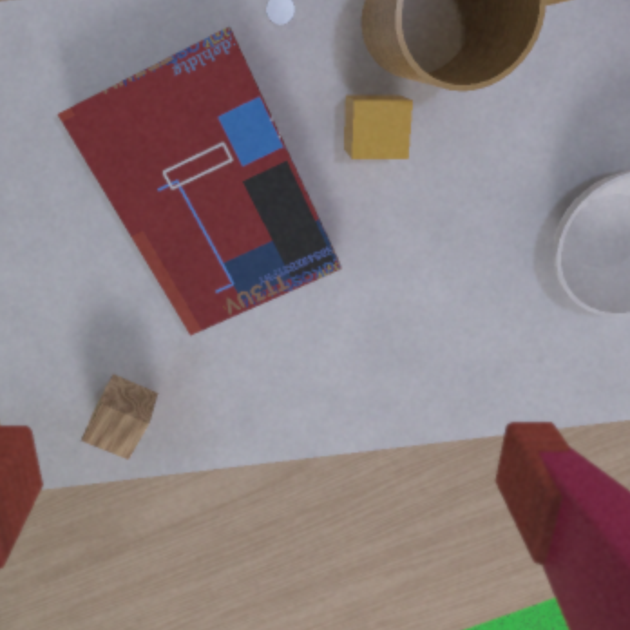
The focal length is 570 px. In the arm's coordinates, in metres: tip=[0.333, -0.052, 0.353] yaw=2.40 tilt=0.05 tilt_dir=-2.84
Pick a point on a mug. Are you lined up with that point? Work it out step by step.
Mug: pixel (460, 9)
Where the gripper would land: (261, 165)
Offset right in the image ~ 0.128 m
Offset up in the image ~ 0.096 m
Image right, in the arm's axes = (cos(yaw), sin(yaw)) = (cos(2.40), sin(2.40)) = (-0.737, 0.675)
Image up, in the arm's axes = (-sin(yaw), cos(yaw)) = (-0.675, -0.737)
Move = offset right * image right + offset up * image up = 0.128 * (-0.737, 0.675) + 0.096 * (-0.675, -0.737) = (-0.159, 0.016) m
Target = tip + move = (0.333, -0.052) + (-0.159, 0.016) = (0.174, -0.036) m
Distance to move = sqrt((-0.159)**2 + 0.016**2) = 0.160 m
Lined up (within 0.02 m)? 0.160 >= 0.02, so no
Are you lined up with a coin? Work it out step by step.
Coin: pixel (279, 9)
Where the gripper would land: (261, 165)
Offset right in the image ~ 0.013 m
Offset up in the image ~ 0.096 m
Image right, in the arm's axes = (cos(yaw), sin(yaw)) = (cos(2.40), sin(2.40)) = (-0.737, 0.675)
Image up, in the arm's axes = (-sin(yaw), cos(yaw)) = (-0.675, -0.737)
Move = offset right * image right + offset up * image up = 0.013 * (-0.737, 0.675) + 0.096 * (-0.675, -0.737) = (-0.074, -0.062) m
Target = tip + move = (0.333, -0.052) + (-0.074, -0.062) = (0.259, -0.114) m
Distance to move = sqrt((-0.074)**2 + (-0.062)**2) = 0.097 m
Lined up (within 0.02 m)? 0.097 >= 0.02, so no
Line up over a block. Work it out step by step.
Block: pixel (377, 125)
Where the gripper would land: (261, 165)
Offset right in the image ~ 0.073 m
Offset up in the image ~ 0.027 m
Image right, in the arm's axes = (cos(yaw), sin(yaw)) = (cos(2.40), sin(2.40)) = (-0.737, 0.675)
Image up, in the arm's axes = (-sin(yaw), cos(yaw)) = (-0.675, -0.737)
Move = offset right * image right + offset up * image up = 0.073 * (-0.737, 0.675) + 0.027 * (-0.675, -0.737) = (-0.072, 0.029) m
Target = tip + move = (0.333, -0.052) + (-0.072, 0.029) = (0.261, -0.023) m
Distance to move = sqrt((-0.072)**2 + 0.029**2) = 0.078 m
Lined up already (within 0.02 m)? 0.078 >= 0.02, so no
